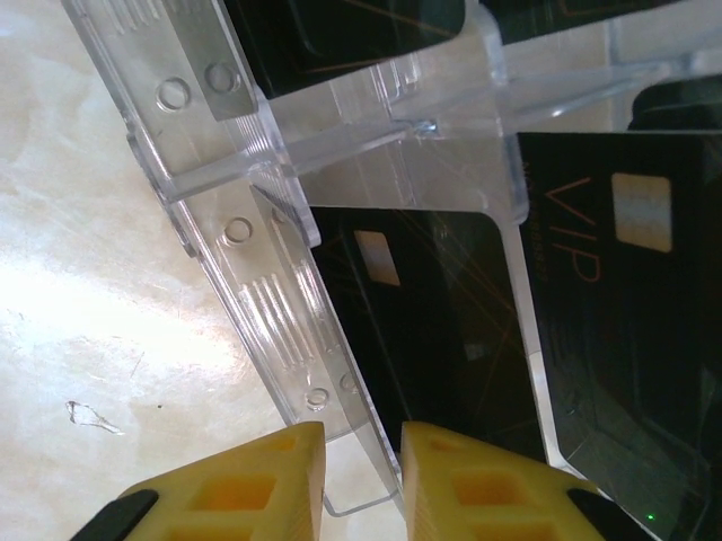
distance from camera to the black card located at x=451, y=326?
The black card located at x=451, y=326 sits 7.7 centimetres from the camera.

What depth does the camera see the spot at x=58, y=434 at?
Looking through the camera, the spot at x=58, y=434 is about 13.2 centimetres away.

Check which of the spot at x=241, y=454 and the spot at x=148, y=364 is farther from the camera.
Seen from the camera, of the spot at x=241, y=454 and the spot at x=148, y=364 the further one is the spot at x=148, y=364.

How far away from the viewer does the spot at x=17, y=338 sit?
In this image, the depth of the spot at x=17, y=338 is roughly 11.9 centimetres.

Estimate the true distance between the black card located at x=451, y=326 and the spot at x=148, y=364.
The vector from the black card located at x=451, y=326 to the spot at x=148, y=364 has a length of 9.6 centimetres.

